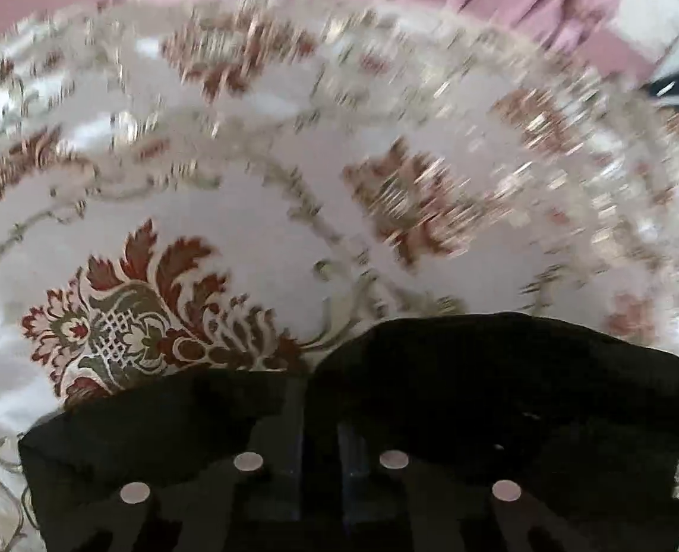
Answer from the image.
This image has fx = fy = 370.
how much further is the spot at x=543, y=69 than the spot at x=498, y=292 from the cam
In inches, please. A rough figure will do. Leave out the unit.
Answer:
11
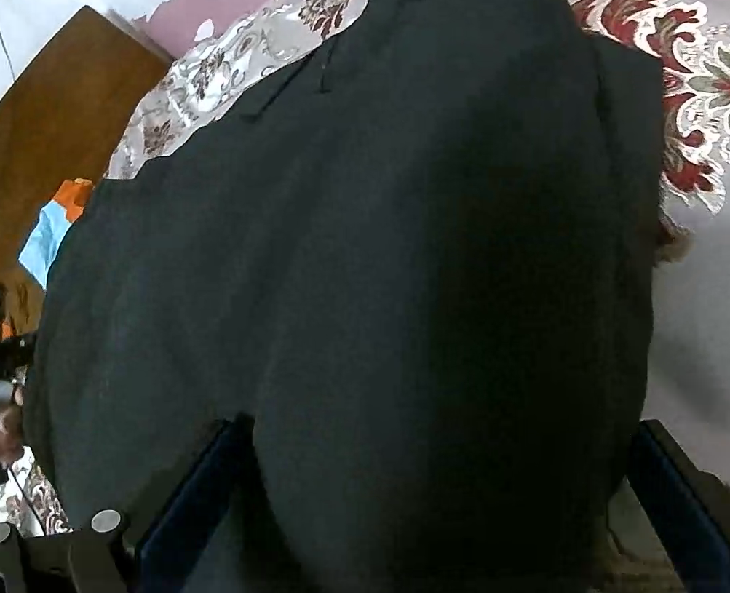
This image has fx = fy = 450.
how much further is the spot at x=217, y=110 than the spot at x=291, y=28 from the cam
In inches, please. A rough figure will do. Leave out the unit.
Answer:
4
